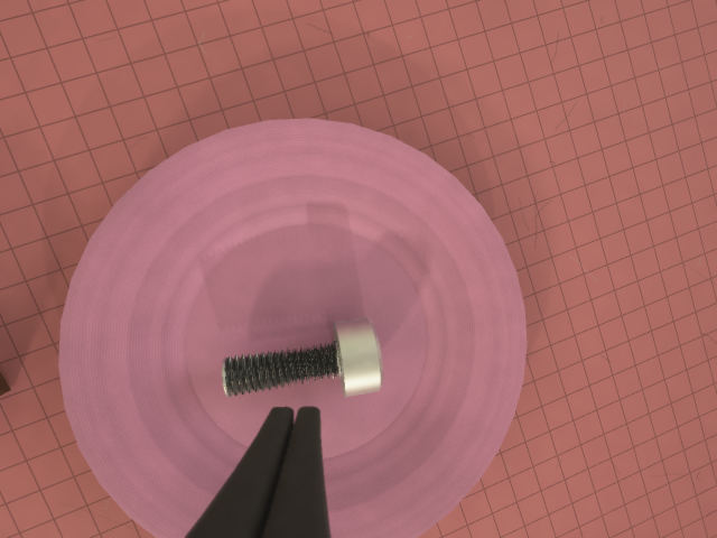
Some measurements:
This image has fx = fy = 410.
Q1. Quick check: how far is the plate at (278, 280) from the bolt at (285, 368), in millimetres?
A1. 38 millimetres

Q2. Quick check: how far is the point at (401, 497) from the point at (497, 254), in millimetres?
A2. 114 millimetres

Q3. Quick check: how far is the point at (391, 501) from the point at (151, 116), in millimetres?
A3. 193 millimetres

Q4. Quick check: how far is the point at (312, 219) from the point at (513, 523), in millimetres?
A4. 181 millimetres

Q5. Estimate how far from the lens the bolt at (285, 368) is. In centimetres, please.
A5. 16.0 centimetres

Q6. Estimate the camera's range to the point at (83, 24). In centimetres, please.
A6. 16.3 centimetres

